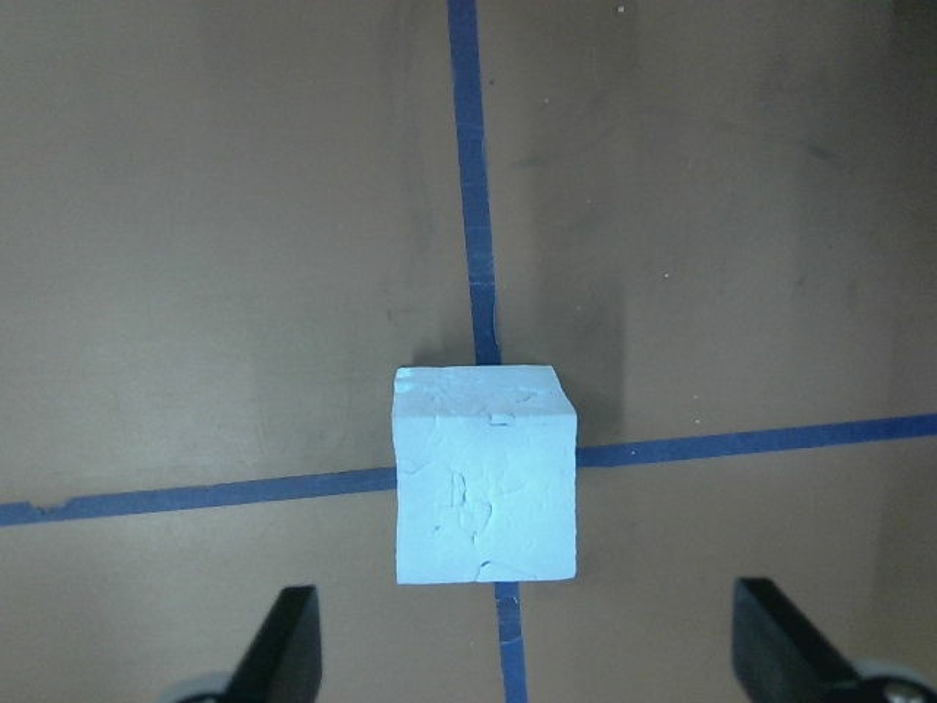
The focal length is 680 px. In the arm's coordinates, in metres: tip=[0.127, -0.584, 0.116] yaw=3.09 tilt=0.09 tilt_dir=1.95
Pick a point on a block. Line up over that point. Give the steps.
Block: pixel (483, 432)
Where the gripper would land: (500, 492)
Gap right in the picture ≈ -0.005 m
Gap up in the picture ≈ 0.021 m
Picture right, in the arm's axes = (cos(yaw), sin(yaw)) = (cos(3.09), sin(3.09)) = (-0.999, 0.052)
Picture up, in the arm's axes = (-sin(yaw), cos(yaw)) = (-0.052, -0.999)
Move = gap right × picture right + gap up × picture up = -0.005 × (-0.999, 0.052) + 0.021 × (-0.052, -0.999) = (0.004, -0.021) m
New position = tip + move = (0.127, -0.584) + (0.004, -0.021) = (0.131, -0.605) m
Length of the move = √(0.004² + (-0.021)²) = 0.021 m
Lined up before moving (within 0.02 m)? 0.021 ≥ 0.02, so no
